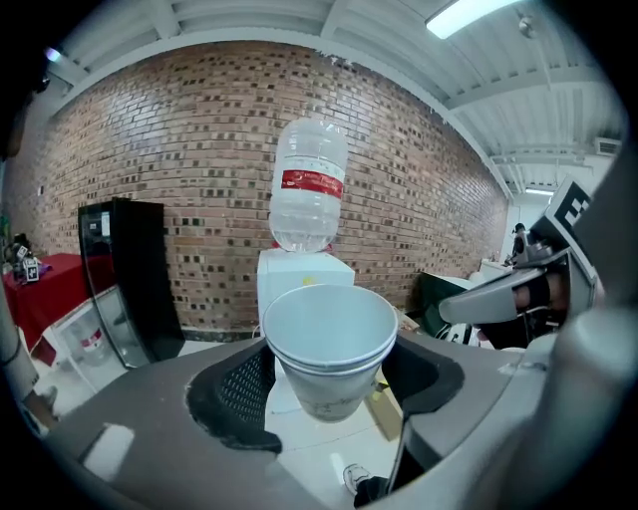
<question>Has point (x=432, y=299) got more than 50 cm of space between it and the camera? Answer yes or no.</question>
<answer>Yes</answer>
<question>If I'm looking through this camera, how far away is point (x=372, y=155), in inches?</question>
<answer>Its depth is about 37.0 in.</answer>
